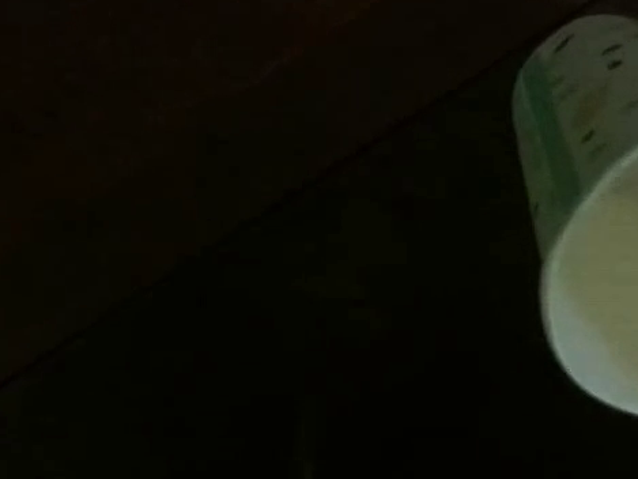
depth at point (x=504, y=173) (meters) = 0.348
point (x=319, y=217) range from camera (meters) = 0.355
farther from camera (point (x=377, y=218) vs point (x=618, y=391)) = point (x=377, y=218)
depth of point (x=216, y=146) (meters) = 0.342
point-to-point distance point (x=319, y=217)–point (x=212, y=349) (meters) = 0.070
